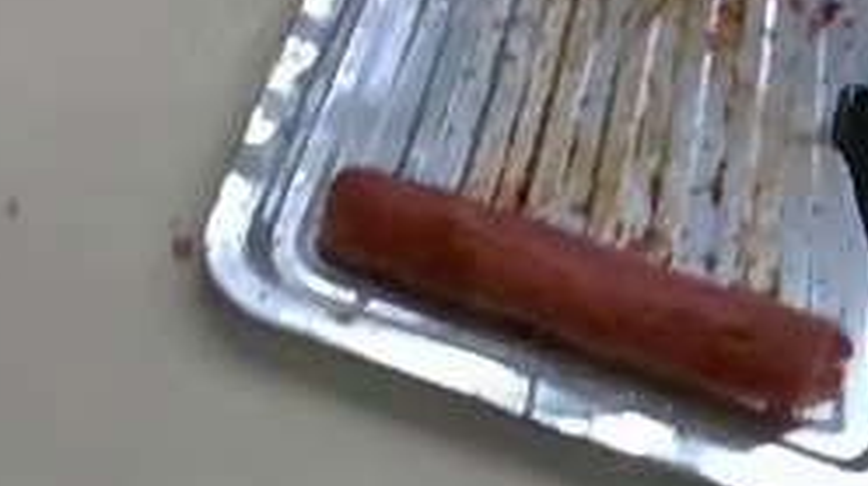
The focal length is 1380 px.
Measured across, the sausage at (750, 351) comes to 1.8 centimeters.
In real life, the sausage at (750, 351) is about 9.2 centimeters long.
